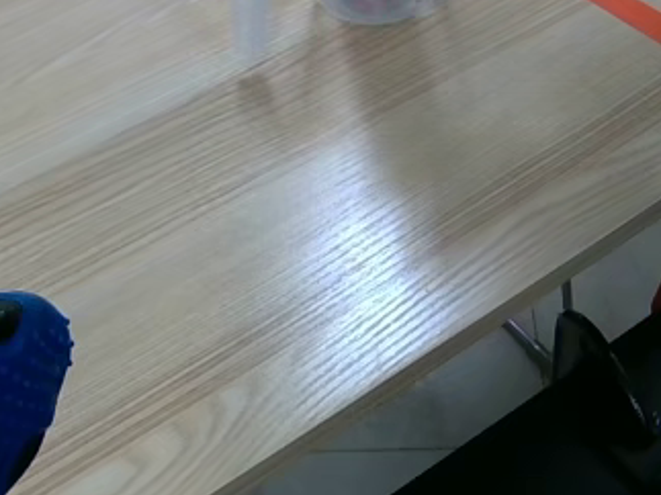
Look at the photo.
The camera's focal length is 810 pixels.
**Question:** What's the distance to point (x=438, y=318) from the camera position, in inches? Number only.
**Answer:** 13.0

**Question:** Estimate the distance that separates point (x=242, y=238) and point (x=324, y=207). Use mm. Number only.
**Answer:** 40

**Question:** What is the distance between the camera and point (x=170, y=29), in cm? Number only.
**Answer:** 47.2

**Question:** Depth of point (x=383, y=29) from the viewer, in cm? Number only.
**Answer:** 45.2

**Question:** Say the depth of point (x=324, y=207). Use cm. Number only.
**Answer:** 37.5

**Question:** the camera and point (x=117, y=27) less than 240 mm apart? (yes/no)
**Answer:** no

